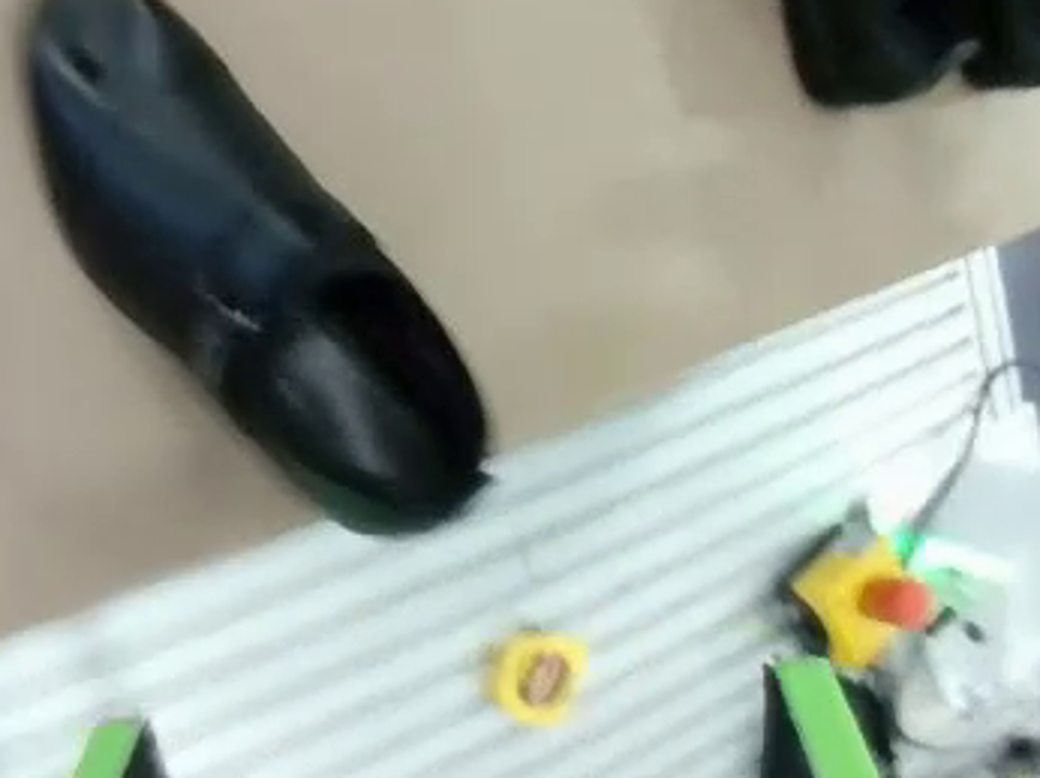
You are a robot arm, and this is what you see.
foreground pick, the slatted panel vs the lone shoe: the lone shoe
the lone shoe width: 8.5cm
